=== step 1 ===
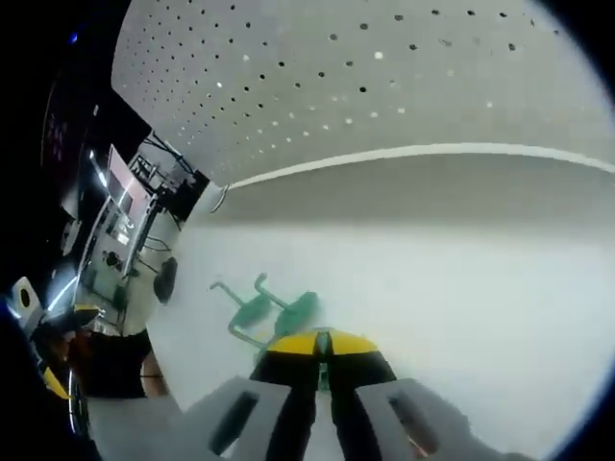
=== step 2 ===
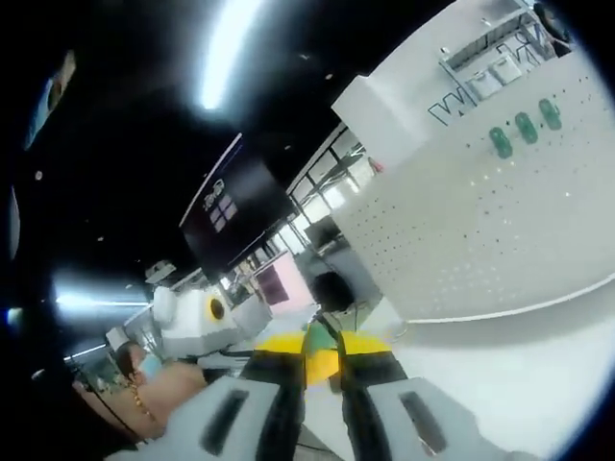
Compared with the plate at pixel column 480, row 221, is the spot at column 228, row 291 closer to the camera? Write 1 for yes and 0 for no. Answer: 0
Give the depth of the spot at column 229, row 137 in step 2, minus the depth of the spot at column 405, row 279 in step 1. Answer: 222.6 cm
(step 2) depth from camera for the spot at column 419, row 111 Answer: roughly 207.0 cm
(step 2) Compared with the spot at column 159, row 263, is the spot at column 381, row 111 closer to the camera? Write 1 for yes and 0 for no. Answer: 1
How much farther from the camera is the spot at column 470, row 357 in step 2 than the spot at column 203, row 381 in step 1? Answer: 8.9 cm
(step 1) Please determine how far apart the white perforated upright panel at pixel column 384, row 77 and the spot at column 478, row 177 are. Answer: roughly 10.6 cm
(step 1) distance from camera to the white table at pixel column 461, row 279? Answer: roughly 10.0 cm
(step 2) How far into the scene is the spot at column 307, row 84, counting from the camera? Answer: roughly 208.9 cm
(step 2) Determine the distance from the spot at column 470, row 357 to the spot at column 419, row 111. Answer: roughly 278.6 cm
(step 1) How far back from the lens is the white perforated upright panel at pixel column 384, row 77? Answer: roughly 11.2 cm
